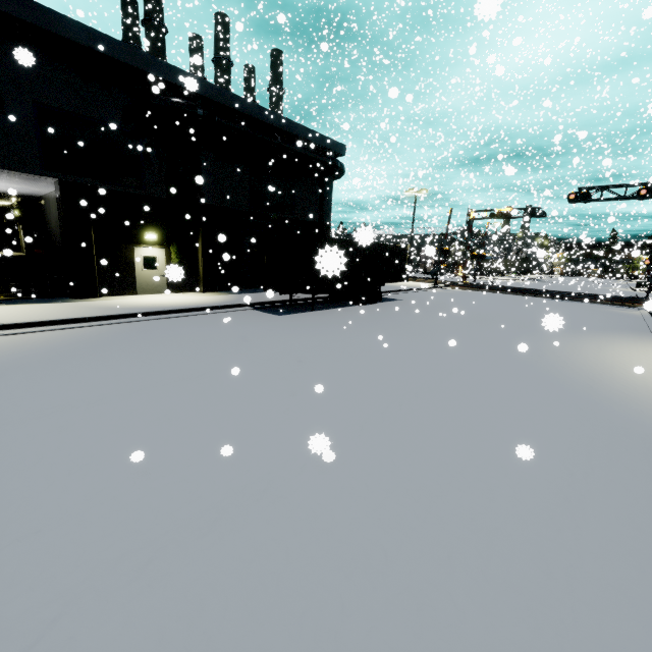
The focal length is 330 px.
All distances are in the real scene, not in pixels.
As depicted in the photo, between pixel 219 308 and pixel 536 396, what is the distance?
40.8 feet

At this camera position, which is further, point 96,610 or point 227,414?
point 227,414

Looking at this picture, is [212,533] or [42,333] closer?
[212,533]

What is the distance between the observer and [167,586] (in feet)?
8.68

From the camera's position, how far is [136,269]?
645 inches

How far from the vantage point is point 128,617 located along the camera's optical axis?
2.41 m

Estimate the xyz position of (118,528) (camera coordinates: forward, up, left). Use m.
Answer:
(3.18, -1.97, 2.02)

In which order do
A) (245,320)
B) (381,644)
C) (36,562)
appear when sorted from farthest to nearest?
1. (245,320)
2. (36,562)
3. (381,644)

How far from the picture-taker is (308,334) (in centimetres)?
1133

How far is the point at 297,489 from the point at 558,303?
28920 mm

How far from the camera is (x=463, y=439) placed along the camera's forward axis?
5.10 metres

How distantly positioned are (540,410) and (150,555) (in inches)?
261

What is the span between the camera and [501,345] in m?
11.1

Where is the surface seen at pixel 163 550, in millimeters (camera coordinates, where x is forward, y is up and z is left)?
(2969, -2046, 1480)

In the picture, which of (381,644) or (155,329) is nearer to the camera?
(381,644)

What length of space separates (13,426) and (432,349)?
9.62 m

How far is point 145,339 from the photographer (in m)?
9.70

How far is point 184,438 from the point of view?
4.73 meters

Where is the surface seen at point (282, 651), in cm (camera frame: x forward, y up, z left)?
(226, -226, 30)

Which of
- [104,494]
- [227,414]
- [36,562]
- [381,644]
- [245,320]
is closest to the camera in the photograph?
[381,644]

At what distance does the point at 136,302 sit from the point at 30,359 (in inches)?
289

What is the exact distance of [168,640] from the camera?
2.29 meters

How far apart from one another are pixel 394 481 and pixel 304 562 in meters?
1.55
